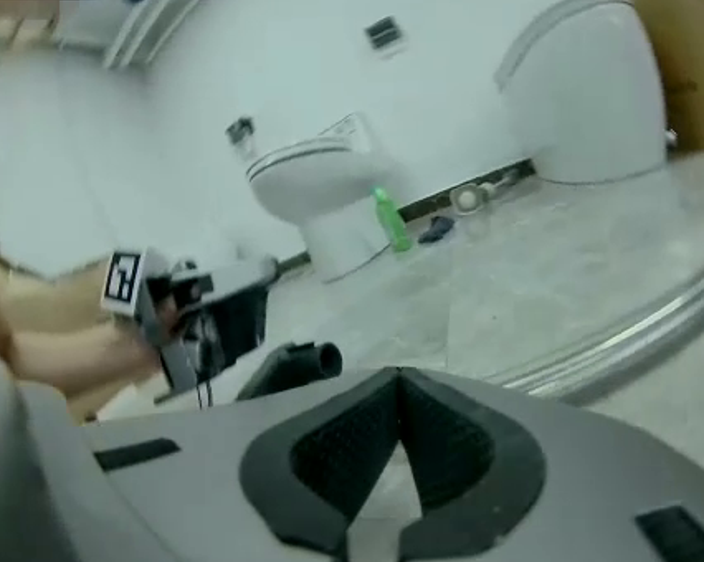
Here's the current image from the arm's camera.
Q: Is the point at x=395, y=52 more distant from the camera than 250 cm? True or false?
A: False.
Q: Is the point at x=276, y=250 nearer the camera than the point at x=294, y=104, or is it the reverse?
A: The point at x=294, y=104.
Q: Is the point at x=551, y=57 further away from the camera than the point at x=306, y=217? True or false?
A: False.
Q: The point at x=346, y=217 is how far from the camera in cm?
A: 87.6 cm.
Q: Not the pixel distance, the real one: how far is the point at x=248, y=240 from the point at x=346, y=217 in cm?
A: 132.1 cm.
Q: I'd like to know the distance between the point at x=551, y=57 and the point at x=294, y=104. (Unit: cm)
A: 144.3 cm.
